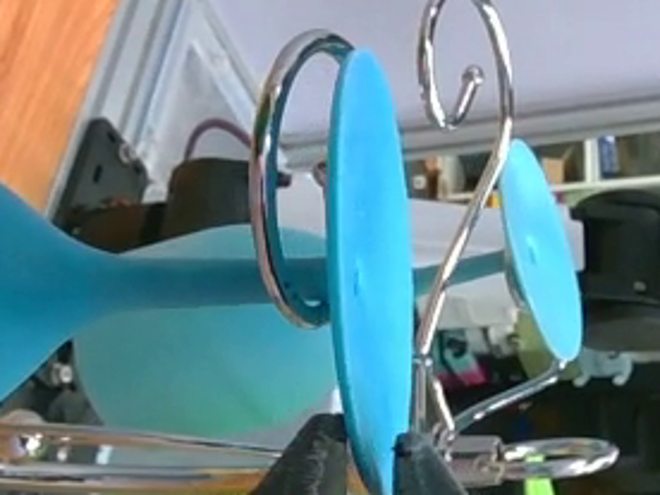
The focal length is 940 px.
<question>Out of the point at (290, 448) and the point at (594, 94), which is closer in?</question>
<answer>The point at (290, 448)</answer>
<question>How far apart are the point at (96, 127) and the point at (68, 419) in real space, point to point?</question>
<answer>20.7 cm</answer>
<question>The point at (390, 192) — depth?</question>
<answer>16.3 cm</answer>
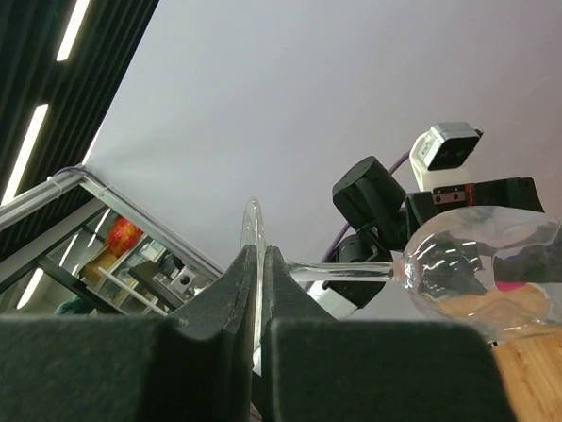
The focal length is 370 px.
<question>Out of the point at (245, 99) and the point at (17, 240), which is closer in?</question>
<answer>The point at (245, 99)</answer>
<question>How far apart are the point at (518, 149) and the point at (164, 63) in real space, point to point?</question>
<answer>66.8 cm</answer>
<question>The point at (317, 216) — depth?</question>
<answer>78.8 cm</answer>
